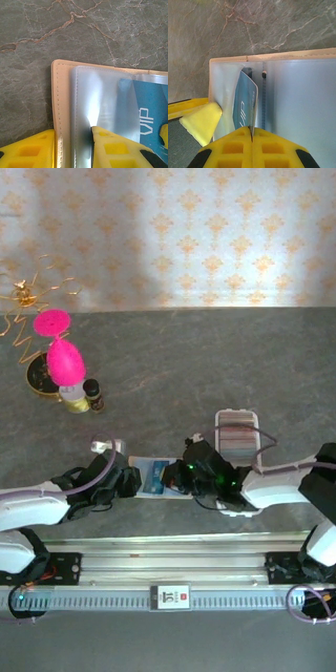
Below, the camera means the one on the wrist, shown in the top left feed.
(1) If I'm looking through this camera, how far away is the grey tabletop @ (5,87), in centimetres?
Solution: 8.3 cm.
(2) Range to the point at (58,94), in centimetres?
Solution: 9.6 cm.
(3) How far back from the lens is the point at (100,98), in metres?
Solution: 0.107 m.
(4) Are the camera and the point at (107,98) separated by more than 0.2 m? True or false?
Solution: False.
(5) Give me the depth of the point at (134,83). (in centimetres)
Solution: 12.3 cm.
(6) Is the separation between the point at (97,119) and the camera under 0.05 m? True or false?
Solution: False.
